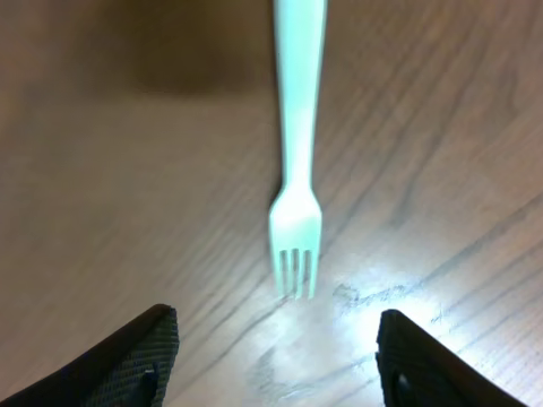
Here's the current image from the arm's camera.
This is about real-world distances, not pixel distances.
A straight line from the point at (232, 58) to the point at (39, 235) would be 13.5 cm long.
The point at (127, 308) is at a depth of 20.3 cm.
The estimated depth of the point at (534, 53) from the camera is 17.3 cm.
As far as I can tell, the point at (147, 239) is 19.3 cm from the camera.
